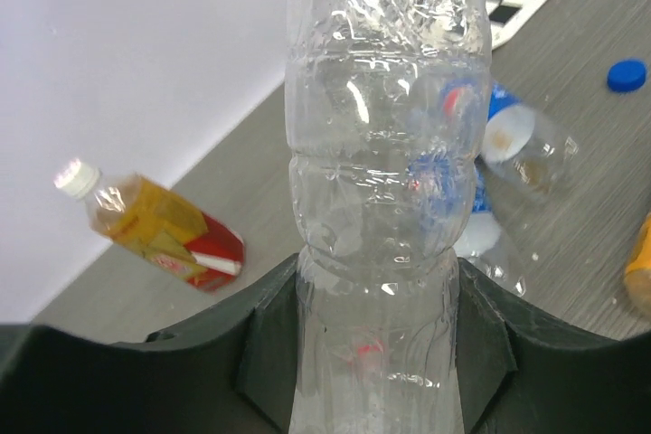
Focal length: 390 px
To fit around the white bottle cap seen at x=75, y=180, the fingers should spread 26 mm.
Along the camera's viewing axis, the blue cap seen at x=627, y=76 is 344 mm out.
